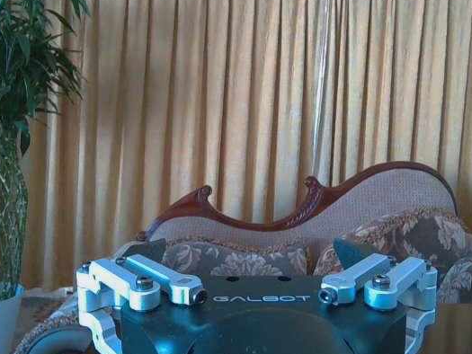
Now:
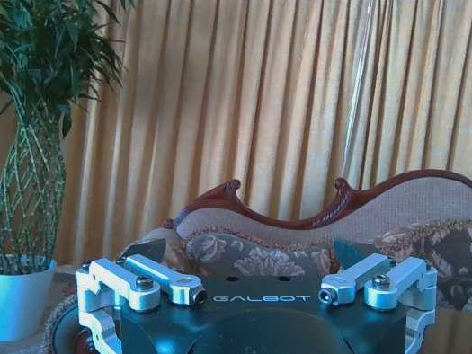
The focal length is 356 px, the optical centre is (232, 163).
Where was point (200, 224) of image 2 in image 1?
[174, 233]
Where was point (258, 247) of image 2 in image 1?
[234, 252]
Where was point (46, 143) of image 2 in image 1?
[3, 162]
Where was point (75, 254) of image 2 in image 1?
[45, 276]
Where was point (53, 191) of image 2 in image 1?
[15, 213]
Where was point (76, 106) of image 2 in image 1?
[34, 121]
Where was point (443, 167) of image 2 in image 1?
[407, 158]
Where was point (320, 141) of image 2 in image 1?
[288, 141]
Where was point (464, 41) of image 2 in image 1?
[417, 36]
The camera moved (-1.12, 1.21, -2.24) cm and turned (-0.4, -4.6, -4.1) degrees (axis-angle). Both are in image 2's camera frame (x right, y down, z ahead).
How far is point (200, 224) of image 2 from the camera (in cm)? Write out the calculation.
Same point in image 1: (174, 233)
Lens distortion: small
Corrected for the turn = (174, 233) rotated by (0.4, 4.6, 4.1) degrees = (198, 226)
Parallax in x = 198 - 200 = -2 px, too small to triangulate
Estimated depth ≈ 179.6 cm
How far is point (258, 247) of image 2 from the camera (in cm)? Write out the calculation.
Same point in image 1: (234, 252)
Lens distortion: small
Corrected for the turn = (234, 252) rotated by (0.4, 4.6, 4.1) degrees = (256, 251)
Parallax in y = 251 - 247 = 4 px, too small to triangulate
Estimated depth ≈ 165.4 cm
